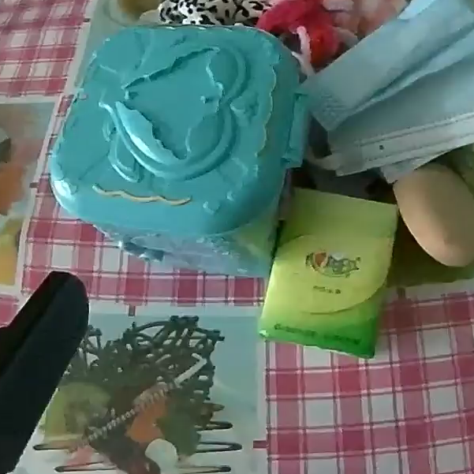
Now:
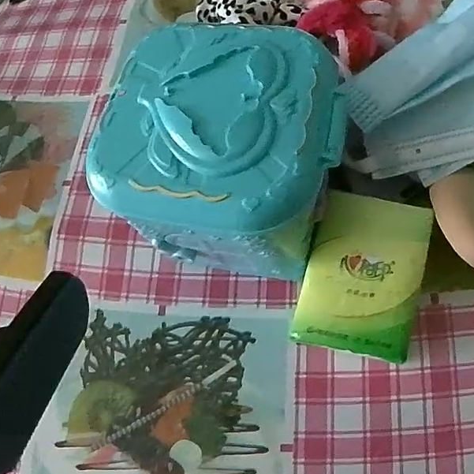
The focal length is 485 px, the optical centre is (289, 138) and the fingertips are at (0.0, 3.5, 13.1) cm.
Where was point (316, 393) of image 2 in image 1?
[287, 390]
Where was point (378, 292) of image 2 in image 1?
[345, 289]
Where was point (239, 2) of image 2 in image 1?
[201, 0]
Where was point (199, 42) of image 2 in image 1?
[159, 44]
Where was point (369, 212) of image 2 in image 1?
[334, 209]
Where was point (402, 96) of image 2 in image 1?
[364, 93]
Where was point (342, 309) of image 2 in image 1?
[309, 306]
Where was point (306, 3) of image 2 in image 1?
out of view
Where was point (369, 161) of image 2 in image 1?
[333, 158]
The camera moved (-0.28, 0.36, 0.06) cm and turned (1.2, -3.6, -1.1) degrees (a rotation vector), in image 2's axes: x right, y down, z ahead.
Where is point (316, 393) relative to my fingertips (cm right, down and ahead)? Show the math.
Same point in image 1: (287, 390)
Lens distortion: too large to triangulate
Depth by eye: about 18.1 cm
Right of the camera: about 1.1 cm
Down from the camera: about 10.6 cm
Offset = (right, down, depth) - fingertips = (1.1, 10.6, 18.1) - (0.0, 3.5, 13.1) = (1.1, 7.1, 5.0) cm
Is that point where the fingertips would close? no
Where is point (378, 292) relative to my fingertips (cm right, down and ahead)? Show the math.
Same point in image 1: (345, 289)
Lens distortion: too large to triangulate
Depth by eye: about 18.0 cm
Right of the camera: about 3.5 cm
Down from the camera: about 6.0 cm
Offset = (right, down, depth) - fingertips = (3.5, 6.0, 18.0) - (0.0, 3.5, 13.1) = (3.5, 2.5, 4.9) cm
Is that point where the fingertips would close? no
